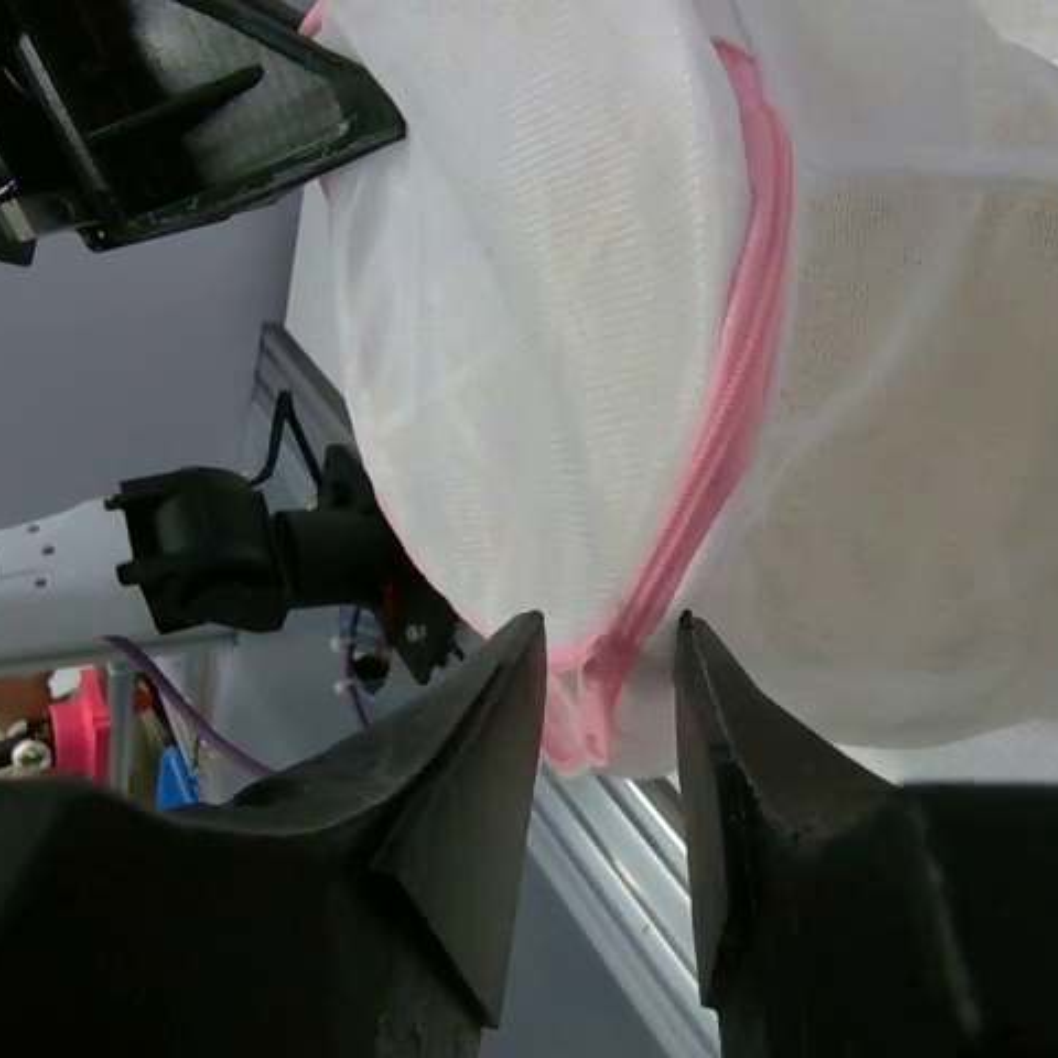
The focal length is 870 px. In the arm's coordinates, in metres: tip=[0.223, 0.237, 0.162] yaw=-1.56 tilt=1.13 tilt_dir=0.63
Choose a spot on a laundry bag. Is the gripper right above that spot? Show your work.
Laundry bag: at (814, 325)
Going straight down, the gripper lands at: (608, 631)
Error right in the image ≈ 0.026 m
Error up in the image ≈ 0.052 m
Image right, in the arm's axes = (cos(yaw), sin(yaw)) = (cos(-1.56), sin(-1.56)) = (0.011, -1.000)
Image up, in the arm's axes = (-sin(yaw), cos(yaw)) = (1.000, 0.011)
Move = error right × image right + error up × image up = 0.026 × (0.011, -1.000) + 0.052 × (1.000, 0.011) = (0.052, -0.025) m
Target = tip + move = (0.223, 0.237) + (0.052, -0.025) = (0.275, 0.212) m
Length of the move = √(0.052² + (-0.025)²) = 0.058 m
Lined up (within 0.02 m)? 0.058 ≥ 0.02, so no
